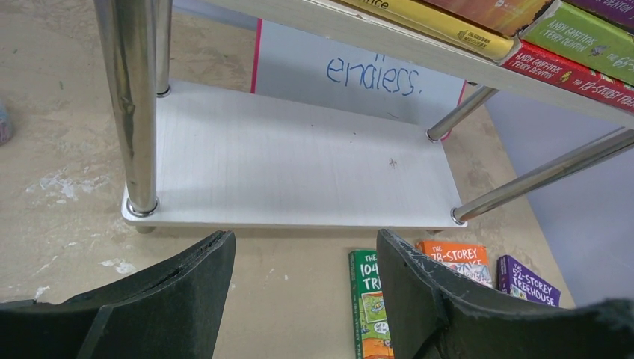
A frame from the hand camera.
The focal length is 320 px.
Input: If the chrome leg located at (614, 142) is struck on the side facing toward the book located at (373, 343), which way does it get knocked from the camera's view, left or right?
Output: Right.
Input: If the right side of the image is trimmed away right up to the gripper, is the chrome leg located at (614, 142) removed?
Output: Yes.
